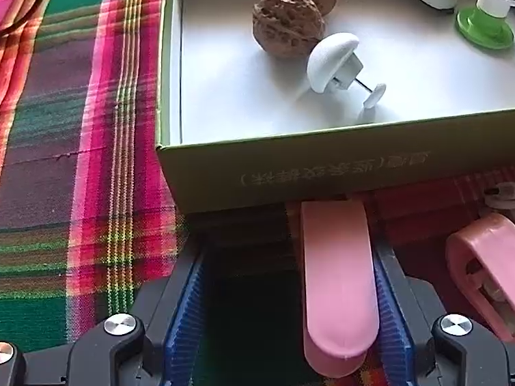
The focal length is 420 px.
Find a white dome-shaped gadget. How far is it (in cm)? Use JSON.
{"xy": [333, 65], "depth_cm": 14.8}
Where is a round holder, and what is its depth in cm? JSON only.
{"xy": [481, 22], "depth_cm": 18.8}
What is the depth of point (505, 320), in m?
0.104
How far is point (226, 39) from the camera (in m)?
0.186
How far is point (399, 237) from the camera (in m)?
0.130
